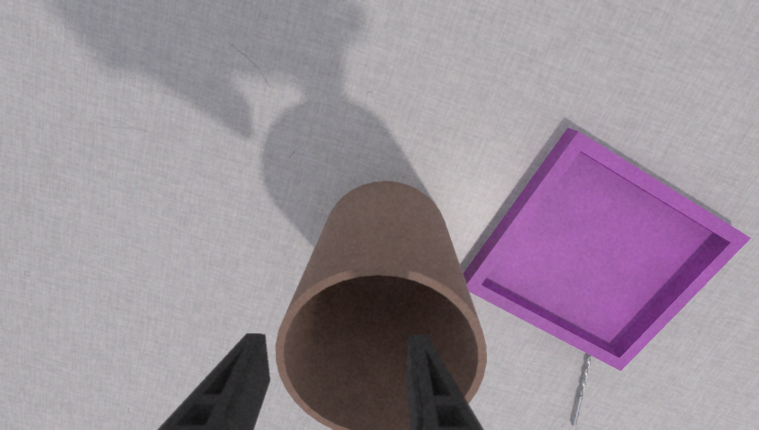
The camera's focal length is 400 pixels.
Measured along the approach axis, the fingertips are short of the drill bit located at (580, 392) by 11.3 cm.
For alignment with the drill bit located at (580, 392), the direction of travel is right.
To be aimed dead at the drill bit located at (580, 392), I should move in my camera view down.
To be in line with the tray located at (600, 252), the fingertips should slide 14.5 cm right.
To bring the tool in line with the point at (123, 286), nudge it left.
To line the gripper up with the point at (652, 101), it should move 15.7 cm right and 6.3 cm up.
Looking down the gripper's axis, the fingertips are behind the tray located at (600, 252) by 11.6 cm.
